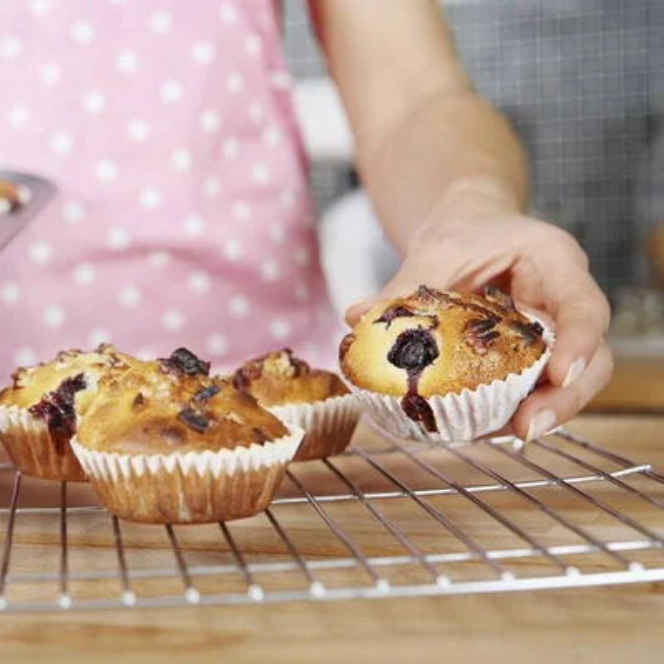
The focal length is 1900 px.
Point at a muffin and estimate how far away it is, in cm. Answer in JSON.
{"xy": [181, 445], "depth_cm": 62.3}
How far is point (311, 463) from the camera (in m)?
0.737
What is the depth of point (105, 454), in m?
0.625
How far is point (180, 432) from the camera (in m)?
0.627
